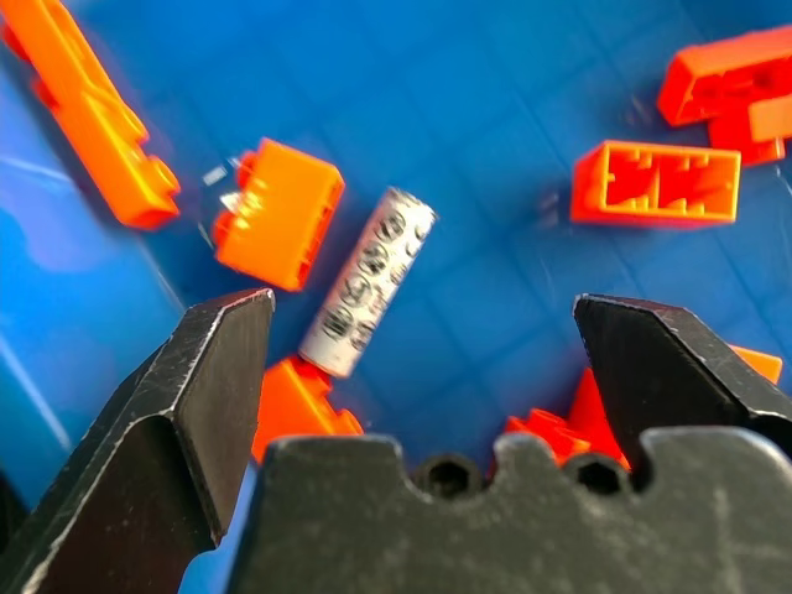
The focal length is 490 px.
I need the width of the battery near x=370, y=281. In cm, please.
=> Edge to edge, the battery near x=370, y=281 spans 1.5 cm.
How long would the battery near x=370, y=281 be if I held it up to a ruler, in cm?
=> Based on the photo, the length of the battery near x=370, y=281 is estimated at 5.2 cm.
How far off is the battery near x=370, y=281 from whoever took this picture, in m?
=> Looking through the camera, the battery near x=370, y=281 is about 0.130 m away.
